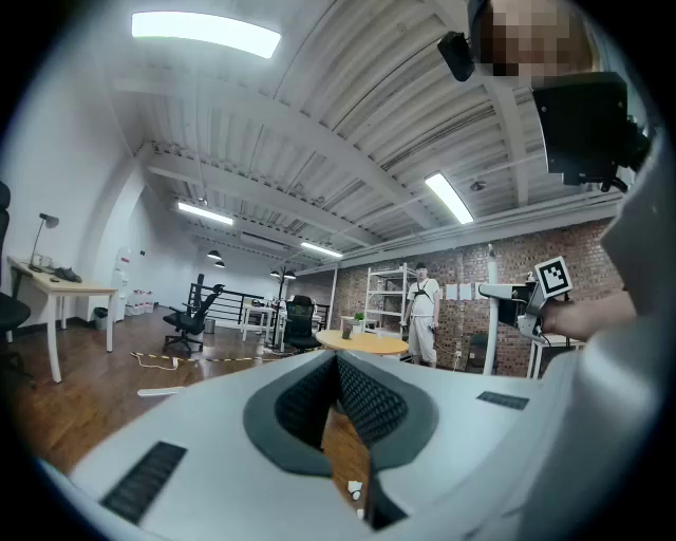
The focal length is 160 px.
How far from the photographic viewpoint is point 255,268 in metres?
6.699

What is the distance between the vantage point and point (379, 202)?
130.94 inches

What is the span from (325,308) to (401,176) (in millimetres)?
5757

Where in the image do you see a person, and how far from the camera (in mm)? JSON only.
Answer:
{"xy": [425, 312], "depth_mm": 2596}

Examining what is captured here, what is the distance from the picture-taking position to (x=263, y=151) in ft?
7.150

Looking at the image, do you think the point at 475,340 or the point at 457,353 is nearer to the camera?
the point at 475,340

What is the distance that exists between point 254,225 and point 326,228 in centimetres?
283.7

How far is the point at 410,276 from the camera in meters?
3.857

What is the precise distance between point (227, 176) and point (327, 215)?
2.424m

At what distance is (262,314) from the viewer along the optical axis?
15.444 ft

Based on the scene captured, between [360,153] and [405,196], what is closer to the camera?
[360,153]

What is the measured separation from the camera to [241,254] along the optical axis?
6450 mm

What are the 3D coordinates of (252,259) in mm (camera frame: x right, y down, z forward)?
(-3993, -339, 6696)

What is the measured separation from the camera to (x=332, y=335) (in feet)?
6.298

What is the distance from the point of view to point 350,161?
2001 millimetres

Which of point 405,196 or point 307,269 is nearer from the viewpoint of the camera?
point 405,196

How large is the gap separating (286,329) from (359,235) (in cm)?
311.1

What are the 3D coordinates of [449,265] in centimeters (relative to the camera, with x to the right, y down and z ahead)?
(256.2, -2.6, 335.6)
